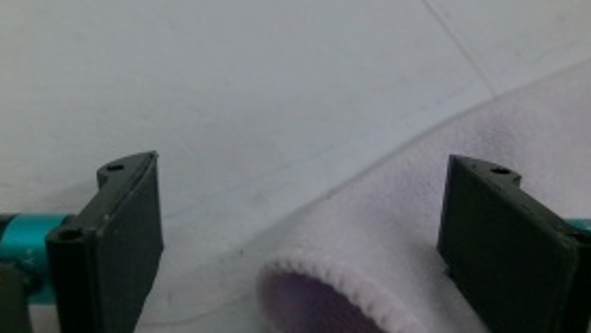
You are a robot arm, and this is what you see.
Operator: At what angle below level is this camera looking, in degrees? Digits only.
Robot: 56
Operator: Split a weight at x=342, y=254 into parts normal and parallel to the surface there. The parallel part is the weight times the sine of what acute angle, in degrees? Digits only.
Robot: 43
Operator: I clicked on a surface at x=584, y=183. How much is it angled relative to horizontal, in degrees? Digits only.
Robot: 4
